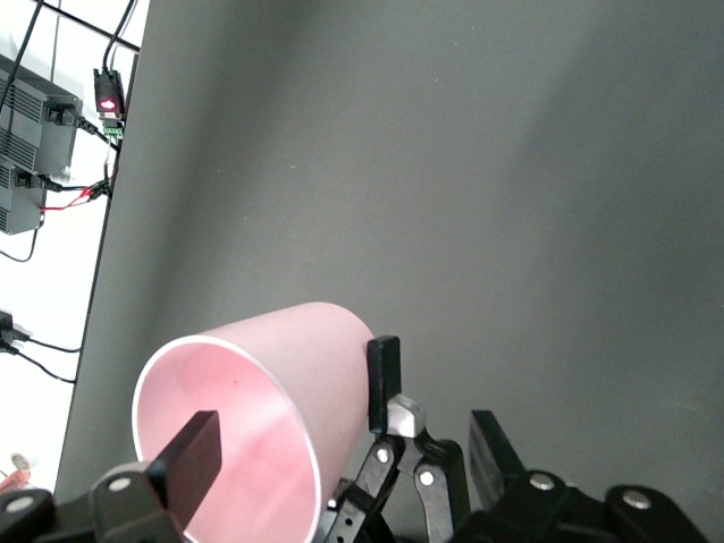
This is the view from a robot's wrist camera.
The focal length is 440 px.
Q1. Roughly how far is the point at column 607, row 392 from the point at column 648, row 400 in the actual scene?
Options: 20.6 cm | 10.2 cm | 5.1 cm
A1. 5.1 cm

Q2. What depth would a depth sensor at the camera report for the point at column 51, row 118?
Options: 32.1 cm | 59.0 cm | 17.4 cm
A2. 59.0 cm

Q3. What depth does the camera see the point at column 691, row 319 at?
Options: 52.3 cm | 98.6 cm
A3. 52.3 cm

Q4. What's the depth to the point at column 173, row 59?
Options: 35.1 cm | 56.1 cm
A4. 56.1 cm

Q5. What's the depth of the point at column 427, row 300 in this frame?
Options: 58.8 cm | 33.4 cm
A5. 58.8 cm

